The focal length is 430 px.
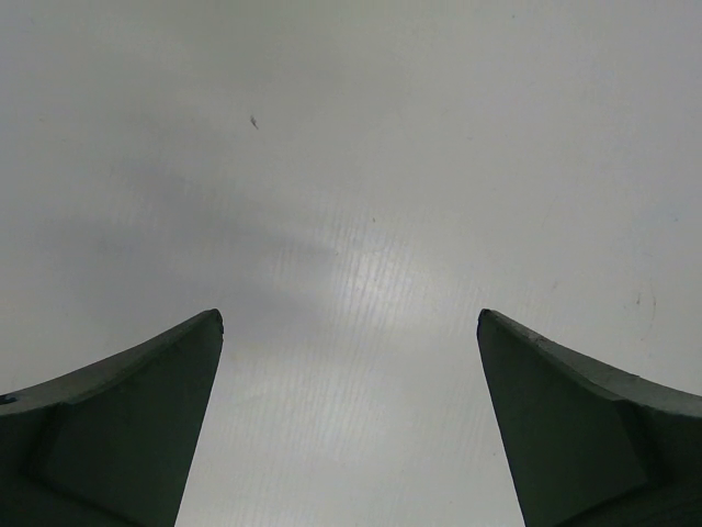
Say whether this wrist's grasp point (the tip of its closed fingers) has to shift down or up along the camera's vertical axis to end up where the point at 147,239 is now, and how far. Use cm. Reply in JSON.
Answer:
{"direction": "up", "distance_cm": 3.3}

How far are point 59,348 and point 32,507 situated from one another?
0.192m

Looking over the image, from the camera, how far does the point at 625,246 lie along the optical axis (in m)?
0.308

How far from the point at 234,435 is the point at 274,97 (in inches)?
7.74

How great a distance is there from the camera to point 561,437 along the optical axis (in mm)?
90

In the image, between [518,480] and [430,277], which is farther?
[430,277]

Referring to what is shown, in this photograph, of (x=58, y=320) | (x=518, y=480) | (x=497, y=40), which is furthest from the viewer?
(x=497, y=40)

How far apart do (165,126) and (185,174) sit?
0.026 m

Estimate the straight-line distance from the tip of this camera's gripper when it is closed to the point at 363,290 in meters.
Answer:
0.114

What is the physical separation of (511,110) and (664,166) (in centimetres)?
13.4

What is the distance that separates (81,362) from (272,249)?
0.119m

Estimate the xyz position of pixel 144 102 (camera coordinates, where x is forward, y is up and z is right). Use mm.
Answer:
(225, 87, -106)

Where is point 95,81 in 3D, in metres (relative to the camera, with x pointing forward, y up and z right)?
(0.219, 0.096, -0.128)

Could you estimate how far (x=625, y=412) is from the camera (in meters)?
0.068

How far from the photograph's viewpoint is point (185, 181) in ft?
0.766

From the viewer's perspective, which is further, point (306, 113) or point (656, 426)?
point (306, 113)

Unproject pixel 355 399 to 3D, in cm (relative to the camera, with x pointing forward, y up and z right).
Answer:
(26.9, -8.1, 0.5)

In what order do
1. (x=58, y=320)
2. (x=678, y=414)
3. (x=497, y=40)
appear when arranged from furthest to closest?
(x=497, y=40), (x=58, y=320), (x=678, y=414)

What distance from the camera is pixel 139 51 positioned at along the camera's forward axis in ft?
0.730

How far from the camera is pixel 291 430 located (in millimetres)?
262

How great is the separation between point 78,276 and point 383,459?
0.211 m

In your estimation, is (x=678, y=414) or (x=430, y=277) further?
(x=430, y=277)

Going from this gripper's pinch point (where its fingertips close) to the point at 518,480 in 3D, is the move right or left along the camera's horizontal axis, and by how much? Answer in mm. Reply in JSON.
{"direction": "right", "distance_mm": 47}

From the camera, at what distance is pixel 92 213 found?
0.225 m

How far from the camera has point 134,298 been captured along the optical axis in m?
0.234

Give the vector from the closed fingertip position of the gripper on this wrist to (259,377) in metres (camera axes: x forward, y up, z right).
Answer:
(0.104, -0.047, -0.050)

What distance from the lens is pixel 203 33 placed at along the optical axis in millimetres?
229
